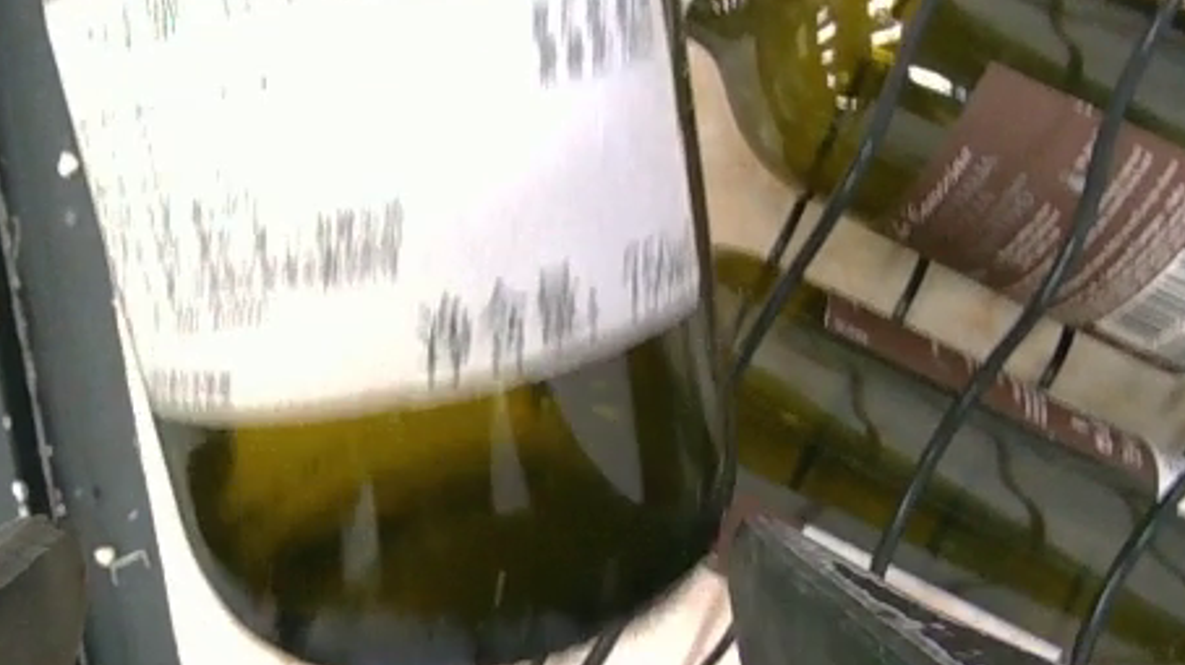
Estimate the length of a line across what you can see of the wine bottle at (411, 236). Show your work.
Actual size ≈ 6.4 cm
Endpoints: (119, 301), (697, 173)
Size in the image = √((697 − 119)² + (301 − 173)²) = 592 px
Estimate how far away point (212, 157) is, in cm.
10.9
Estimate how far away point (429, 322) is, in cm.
11.0
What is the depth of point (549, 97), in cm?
10.8
